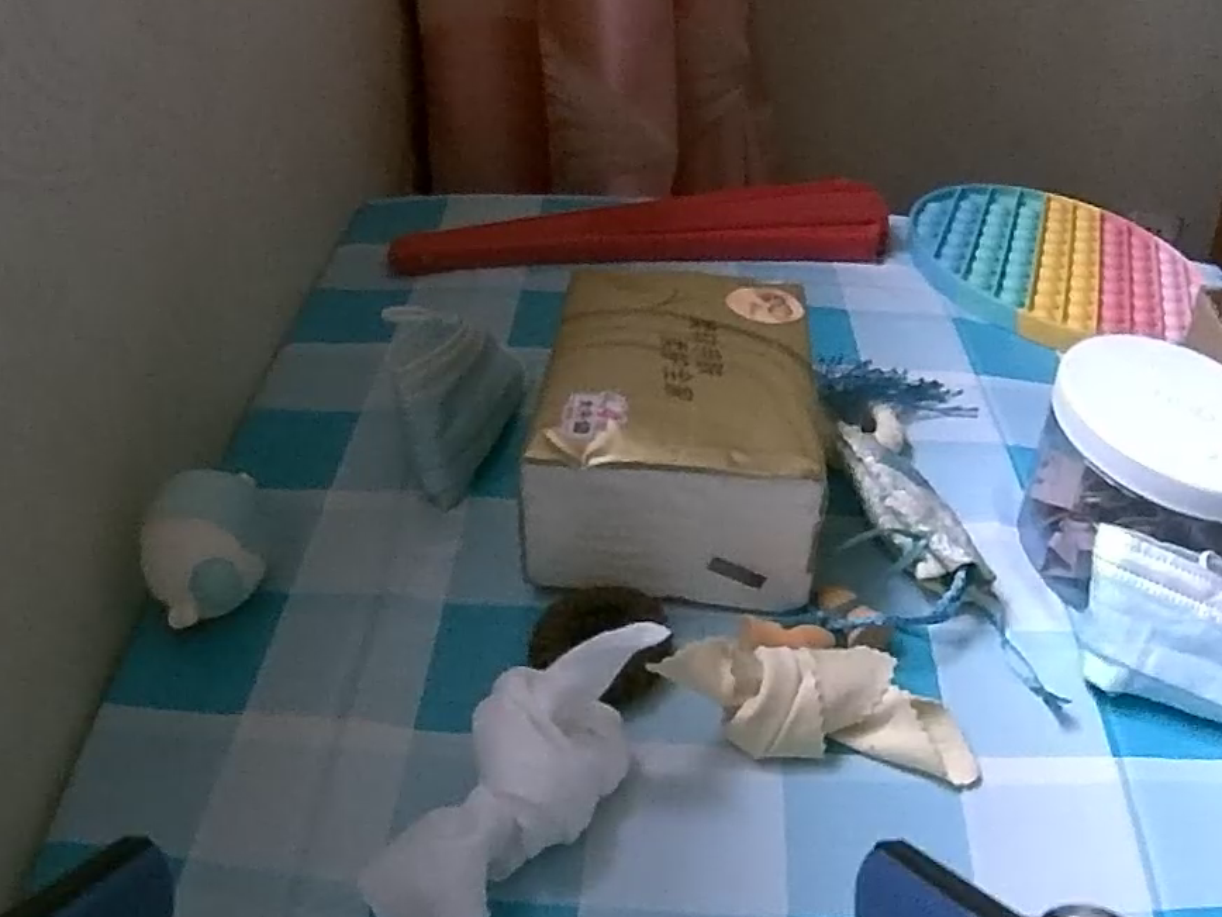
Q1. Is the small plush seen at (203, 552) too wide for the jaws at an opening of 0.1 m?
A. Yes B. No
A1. B.

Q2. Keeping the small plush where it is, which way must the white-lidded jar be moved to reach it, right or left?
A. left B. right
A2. A.

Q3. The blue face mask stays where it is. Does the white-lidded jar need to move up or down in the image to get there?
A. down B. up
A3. A.

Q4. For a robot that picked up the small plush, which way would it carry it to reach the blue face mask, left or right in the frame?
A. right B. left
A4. A.

